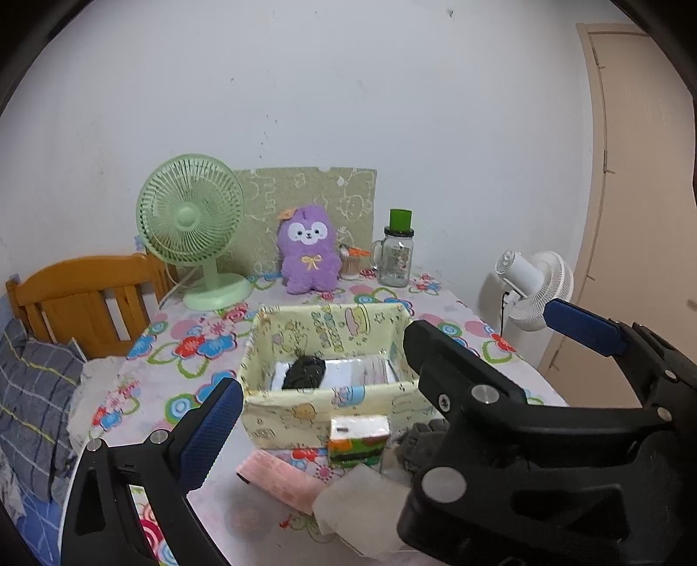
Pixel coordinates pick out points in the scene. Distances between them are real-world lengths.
The straight-line distance between point (431, 316) and point (347, 364) is twenty-four centimetres.
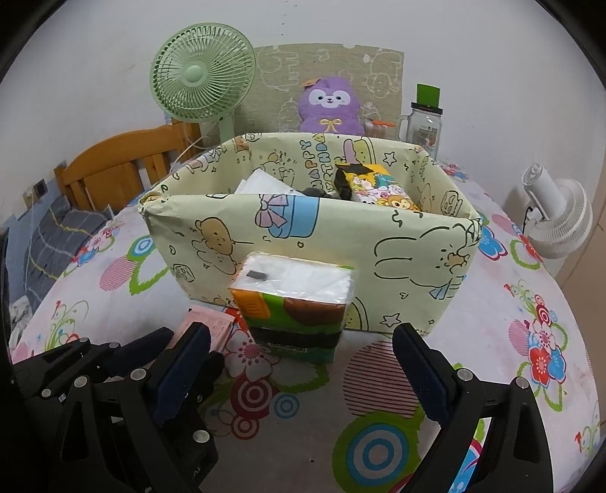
The straight-line distance between point (326, 174) and point (262, 428) is twenty-three centimetres.
